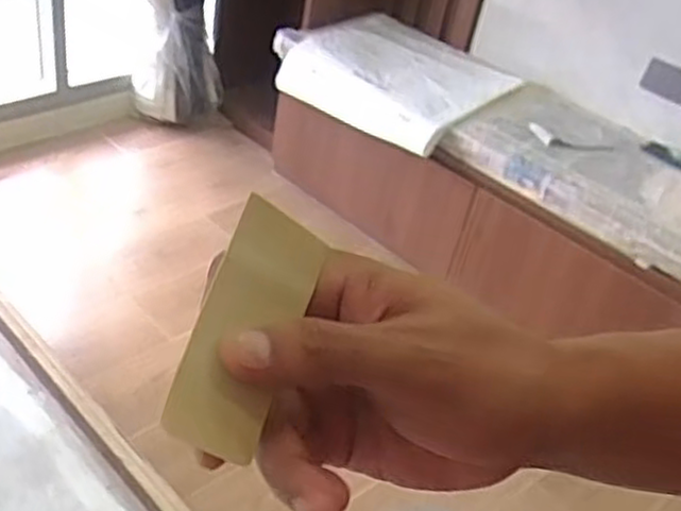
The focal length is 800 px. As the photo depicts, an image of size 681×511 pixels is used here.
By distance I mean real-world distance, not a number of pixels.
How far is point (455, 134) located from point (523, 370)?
1819mm

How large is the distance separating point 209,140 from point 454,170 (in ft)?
3.531

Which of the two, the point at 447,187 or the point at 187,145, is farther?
the point at 187,145

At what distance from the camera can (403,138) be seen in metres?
2.150

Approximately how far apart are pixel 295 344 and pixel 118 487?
3.460 feet

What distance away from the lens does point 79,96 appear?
269.3 centimetres

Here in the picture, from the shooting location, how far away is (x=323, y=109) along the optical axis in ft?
7.584

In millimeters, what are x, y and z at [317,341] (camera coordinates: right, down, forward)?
(-8, 28, 256)

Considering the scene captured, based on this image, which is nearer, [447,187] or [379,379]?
[379,379]

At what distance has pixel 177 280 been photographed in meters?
2.214

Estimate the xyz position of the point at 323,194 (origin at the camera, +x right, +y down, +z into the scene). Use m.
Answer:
(-0.057, -0.181, 2.430)

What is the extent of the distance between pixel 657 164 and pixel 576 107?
10.00 inches

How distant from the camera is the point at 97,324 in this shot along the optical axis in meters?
2.072

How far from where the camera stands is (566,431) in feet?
0.986

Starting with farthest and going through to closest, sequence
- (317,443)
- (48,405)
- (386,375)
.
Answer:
(48,405), (317,443), (386,375)

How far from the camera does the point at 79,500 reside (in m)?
1.183

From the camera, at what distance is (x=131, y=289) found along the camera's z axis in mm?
2153

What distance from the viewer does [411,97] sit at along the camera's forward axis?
2162 millimetres

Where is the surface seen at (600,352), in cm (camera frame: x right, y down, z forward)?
(9.5, 3.6, 31.2)

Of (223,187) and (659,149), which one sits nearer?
(659,149)

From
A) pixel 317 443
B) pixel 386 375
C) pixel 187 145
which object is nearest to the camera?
pixel 386 375

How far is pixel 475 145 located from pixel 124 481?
1234 mm

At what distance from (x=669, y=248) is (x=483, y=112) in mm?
588
